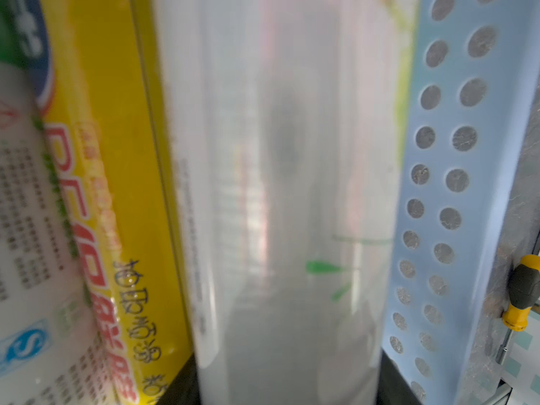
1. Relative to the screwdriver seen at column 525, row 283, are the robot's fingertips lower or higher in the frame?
The robot's fingertips are lower in the frame.
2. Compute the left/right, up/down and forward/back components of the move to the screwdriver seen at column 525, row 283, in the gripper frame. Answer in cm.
The gripper should go 30.8 cm right, 12.9 cm down and 17.3 cm forward.
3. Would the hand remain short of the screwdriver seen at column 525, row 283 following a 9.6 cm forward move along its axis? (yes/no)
yes
